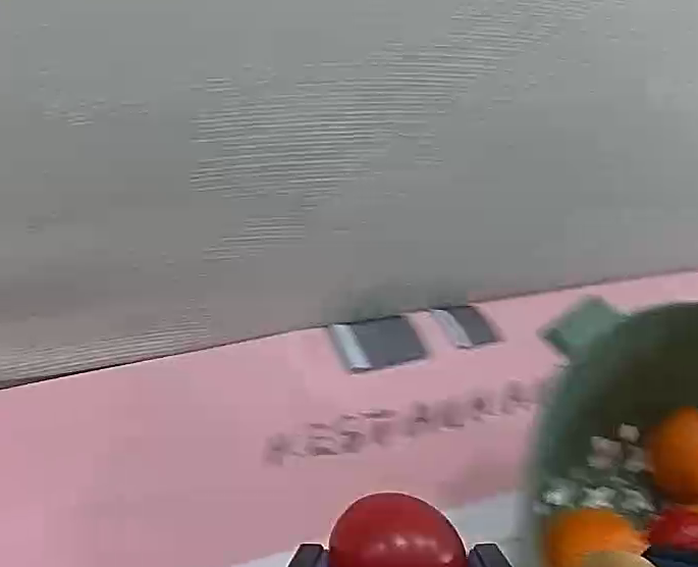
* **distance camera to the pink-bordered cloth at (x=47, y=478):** 12.0 inches
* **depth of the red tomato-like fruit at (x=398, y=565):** 5.3 inches
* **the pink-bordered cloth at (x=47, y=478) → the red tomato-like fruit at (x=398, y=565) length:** 8.8 inches
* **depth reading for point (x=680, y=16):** 15.1 inches
